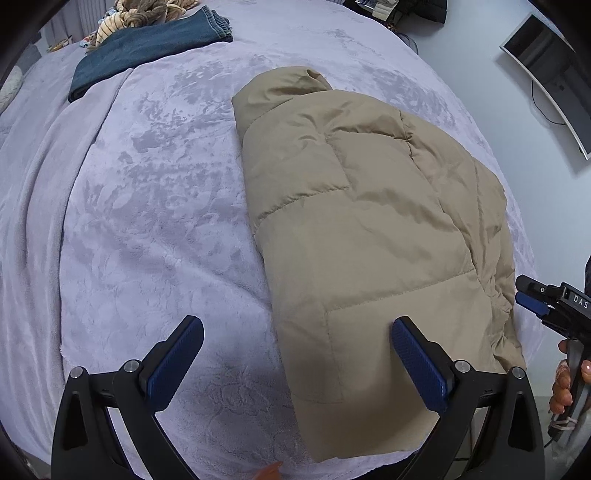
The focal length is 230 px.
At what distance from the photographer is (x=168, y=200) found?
227 millimetres

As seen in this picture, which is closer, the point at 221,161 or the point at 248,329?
the point at 248,329

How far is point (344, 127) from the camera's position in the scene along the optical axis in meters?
0.160

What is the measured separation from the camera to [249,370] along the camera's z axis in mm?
195

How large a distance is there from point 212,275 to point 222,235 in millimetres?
42

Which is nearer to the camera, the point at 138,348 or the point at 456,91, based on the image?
the point at 138,348

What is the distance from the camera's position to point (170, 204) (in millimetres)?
226

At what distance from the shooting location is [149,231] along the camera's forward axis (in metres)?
0.215

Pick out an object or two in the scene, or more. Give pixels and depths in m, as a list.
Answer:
- bed (156, 222): 0.218 m

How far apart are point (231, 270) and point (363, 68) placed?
1.755 ft

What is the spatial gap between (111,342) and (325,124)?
0.968 feet

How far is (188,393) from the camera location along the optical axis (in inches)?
6.83

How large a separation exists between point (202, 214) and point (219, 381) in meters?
0.172

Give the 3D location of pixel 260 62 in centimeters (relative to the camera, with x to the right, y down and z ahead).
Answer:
(-6.8, -36.7, 32.8)

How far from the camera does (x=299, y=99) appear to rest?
168 millimetres

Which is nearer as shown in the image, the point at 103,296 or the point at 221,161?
the point at 103,296

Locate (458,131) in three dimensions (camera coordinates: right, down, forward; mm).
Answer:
(392, -290, 392)

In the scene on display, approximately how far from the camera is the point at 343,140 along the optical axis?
0.159 m
